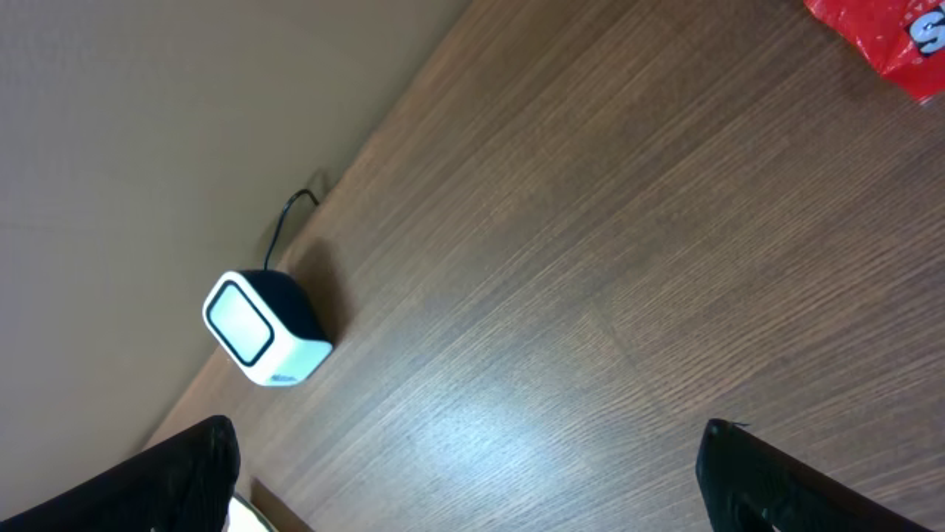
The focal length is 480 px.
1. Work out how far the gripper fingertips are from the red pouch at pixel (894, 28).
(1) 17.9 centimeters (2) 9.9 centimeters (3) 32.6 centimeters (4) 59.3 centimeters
3
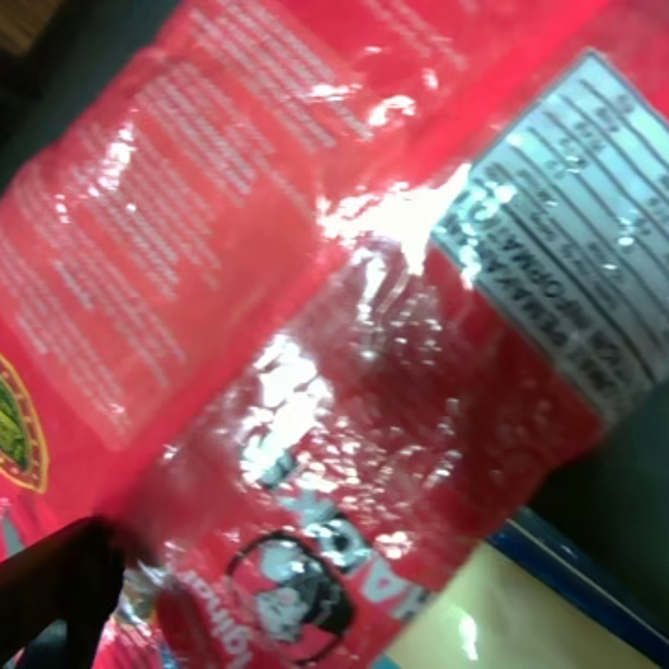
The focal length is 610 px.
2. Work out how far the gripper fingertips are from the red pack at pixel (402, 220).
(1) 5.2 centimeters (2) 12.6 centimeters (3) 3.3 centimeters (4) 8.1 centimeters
1
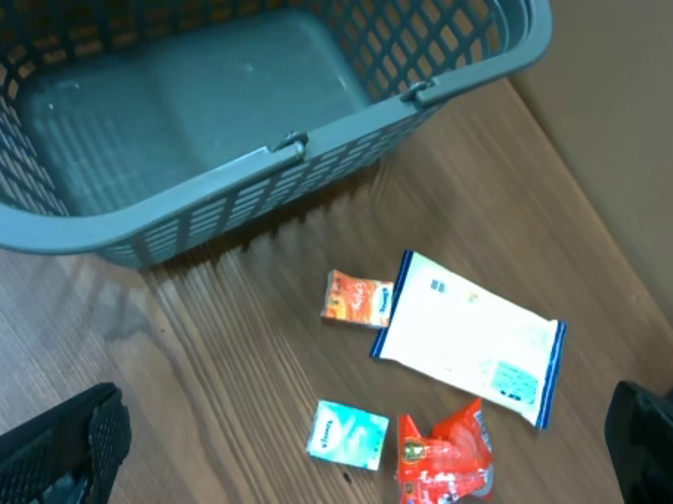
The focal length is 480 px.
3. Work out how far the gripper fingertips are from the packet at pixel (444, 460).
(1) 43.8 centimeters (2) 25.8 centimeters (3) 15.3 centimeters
1
